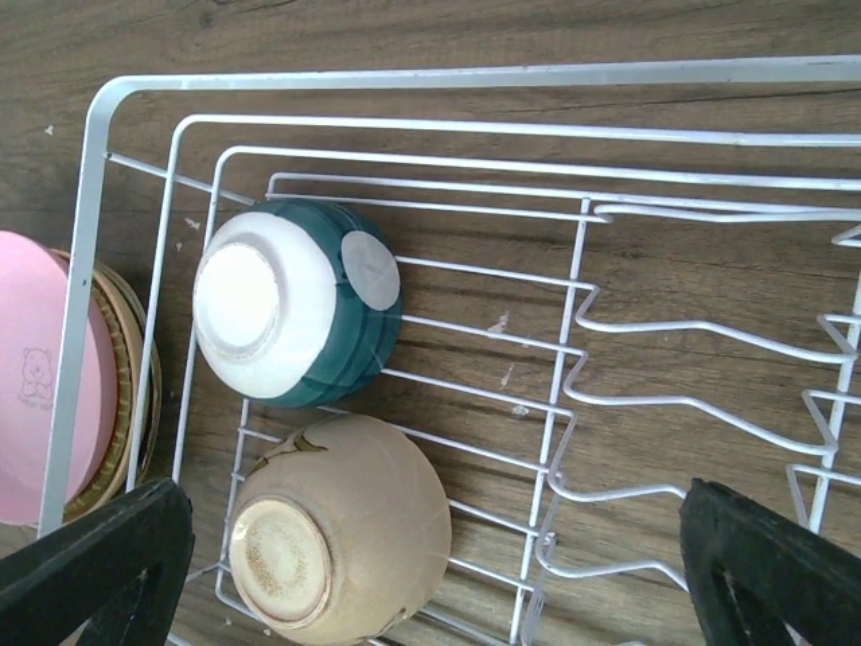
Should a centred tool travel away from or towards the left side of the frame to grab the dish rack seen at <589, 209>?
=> Away from
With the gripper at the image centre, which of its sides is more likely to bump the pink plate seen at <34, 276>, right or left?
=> Left
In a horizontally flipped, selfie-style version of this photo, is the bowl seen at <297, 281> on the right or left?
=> Right
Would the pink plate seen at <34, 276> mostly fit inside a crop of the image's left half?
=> Yes
